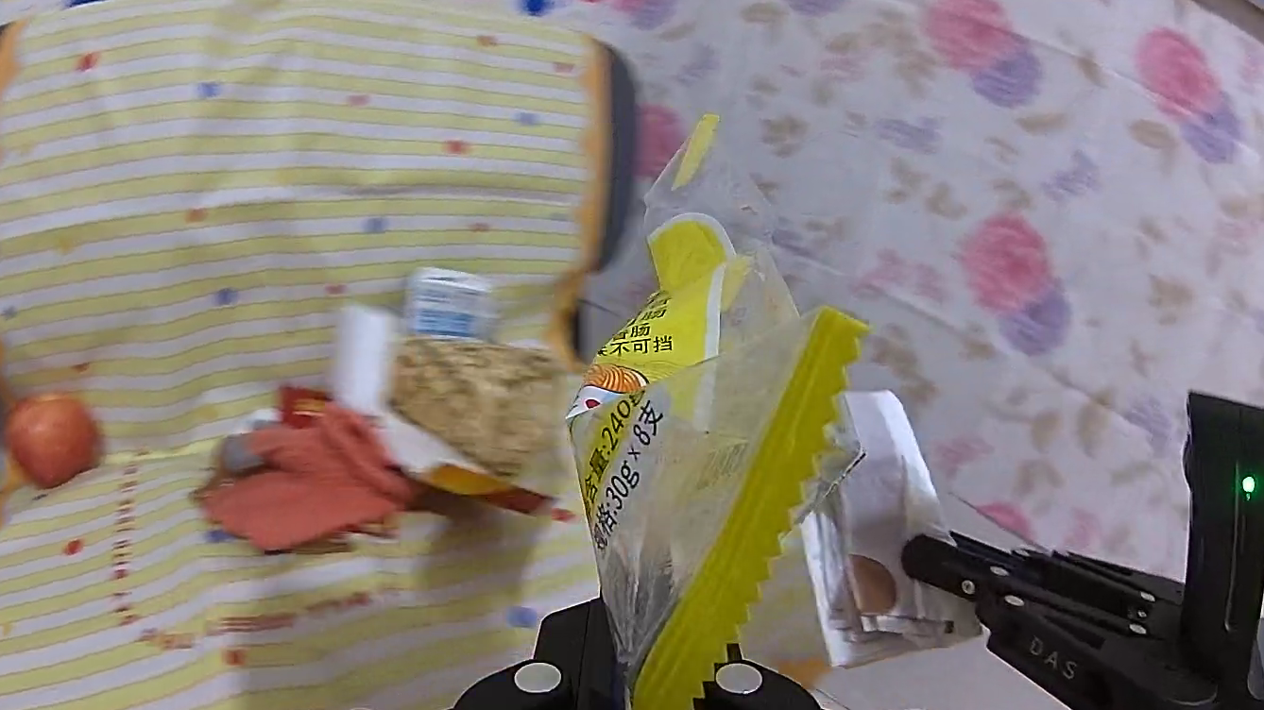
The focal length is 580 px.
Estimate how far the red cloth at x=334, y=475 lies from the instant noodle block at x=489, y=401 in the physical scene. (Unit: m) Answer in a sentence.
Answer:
The straight-line distance between the instant noodle block at x=489, y=401 and the red cloth at x=334, y=475 is 0.110 m.
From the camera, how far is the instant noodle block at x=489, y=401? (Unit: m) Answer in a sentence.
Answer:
By my estimate, the instant noodle block at x=489, y=401 is 0.367 m from the camera.
